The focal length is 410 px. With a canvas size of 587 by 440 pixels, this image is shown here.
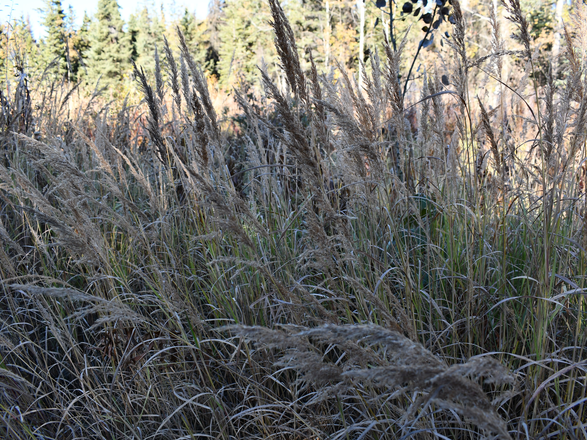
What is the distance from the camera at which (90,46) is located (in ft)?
114

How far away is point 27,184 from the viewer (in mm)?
1579

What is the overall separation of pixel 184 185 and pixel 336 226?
3.90 feet

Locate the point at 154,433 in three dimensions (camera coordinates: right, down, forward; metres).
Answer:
(-0.51, 0.79, 1.53)

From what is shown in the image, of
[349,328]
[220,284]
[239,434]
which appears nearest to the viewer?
[349,328]

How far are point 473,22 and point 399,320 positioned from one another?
28.3 metres

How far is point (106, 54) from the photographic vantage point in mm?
33834

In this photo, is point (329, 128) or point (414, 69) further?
point (414, 69)

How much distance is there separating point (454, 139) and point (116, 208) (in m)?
2.33

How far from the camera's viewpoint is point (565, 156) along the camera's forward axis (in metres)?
1.77

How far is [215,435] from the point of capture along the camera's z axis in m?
1.55

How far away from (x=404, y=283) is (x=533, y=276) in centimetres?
54

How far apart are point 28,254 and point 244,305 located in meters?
1.52

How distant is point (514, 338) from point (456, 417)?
503 mm

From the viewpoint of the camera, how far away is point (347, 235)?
47.1 inches

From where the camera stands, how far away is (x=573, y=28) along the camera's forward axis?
1756 mm

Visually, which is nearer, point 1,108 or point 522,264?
point 522,264

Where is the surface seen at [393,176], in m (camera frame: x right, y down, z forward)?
(0.32, -0.14, 1.28)

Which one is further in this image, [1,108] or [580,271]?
[1,108]

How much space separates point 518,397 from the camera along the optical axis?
4.48 feet

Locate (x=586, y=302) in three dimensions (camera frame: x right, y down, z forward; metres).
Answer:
(1.06, 0.30, 1.45)

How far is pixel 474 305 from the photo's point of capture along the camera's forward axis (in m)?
1.50

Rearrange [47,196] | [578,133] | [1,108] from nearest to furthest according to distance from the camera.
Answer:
[578,133], [47,196], [1,108]
